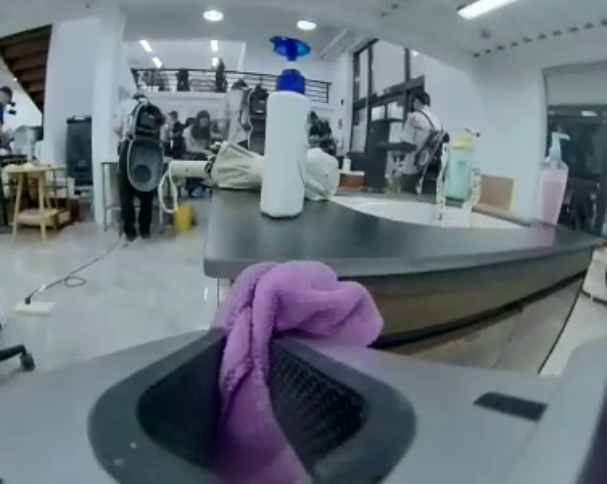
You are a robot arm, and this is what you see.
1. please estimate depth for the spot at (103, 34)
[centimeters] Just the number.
147
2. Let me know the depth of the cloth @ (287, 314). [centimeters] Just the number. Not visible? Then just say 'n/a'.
10
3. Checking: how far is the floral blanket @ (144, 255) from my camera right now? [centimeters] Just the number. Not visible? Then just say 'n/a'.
n/a
